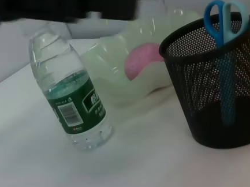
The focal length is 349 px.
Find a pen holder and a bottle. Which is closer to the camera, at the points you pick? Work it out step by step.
Pen holder: at (214, 87), depth ≈ 30.9 cm
Bottle: at (71, 102), depth ≈ 40.6 cm
Depths: 30.9 < 40.6
Closer to the camera: pen holder
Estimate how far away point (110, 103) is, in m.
0.52
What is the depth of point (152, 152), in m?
0.38
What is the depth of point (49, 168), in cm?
44.7
